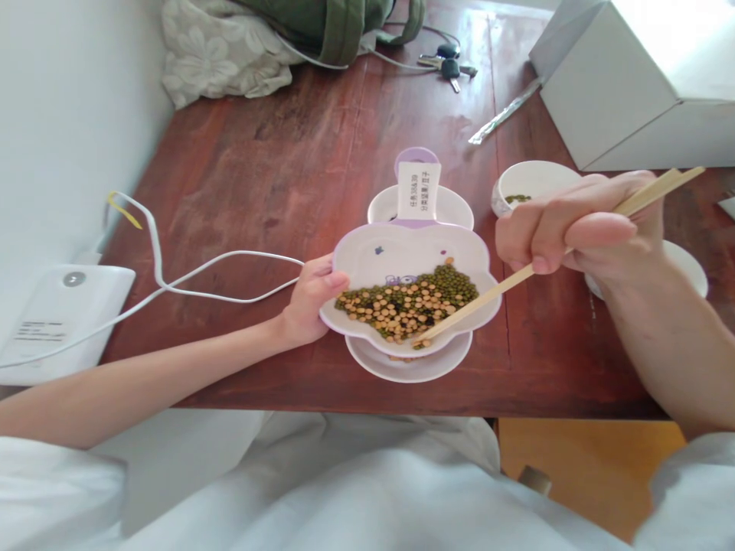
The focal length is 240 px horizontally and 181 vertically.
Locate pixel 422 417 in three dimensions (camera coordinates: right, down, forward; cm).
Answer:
(9.0, 30.4, 39.1)

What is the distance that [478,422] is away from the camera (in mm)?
408

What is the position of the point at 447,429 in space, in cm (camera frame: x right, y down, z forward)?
(12.2, 31.1, 36.6)

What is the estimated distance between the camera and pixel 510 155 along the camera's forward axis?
0.354 m

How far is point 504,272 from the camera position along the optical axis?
30.1 cm

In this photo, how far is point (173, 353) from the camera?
0.232 meters

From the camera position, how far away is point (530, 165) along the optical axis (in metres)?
0.278

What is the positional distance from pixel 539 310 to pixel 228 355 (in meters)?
0.346

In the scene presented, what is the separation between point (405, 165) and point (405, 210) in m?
0.039

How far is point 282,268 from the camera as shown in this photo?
29.8cm

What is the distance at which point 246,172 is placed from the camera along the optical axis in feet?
1.109

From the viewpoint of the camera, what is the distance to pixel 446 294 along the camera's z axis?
0.714 feet

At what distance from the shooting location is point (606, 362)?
269mm

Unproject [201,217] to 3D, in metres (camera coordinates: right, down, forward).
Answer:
(-0.204, -0.096, 0.319)

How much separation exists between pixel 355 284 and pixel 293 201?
0.648 feet

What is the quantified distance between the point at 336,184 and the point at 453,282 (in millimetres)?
243

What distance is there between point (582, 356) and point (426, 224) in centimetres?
29.7
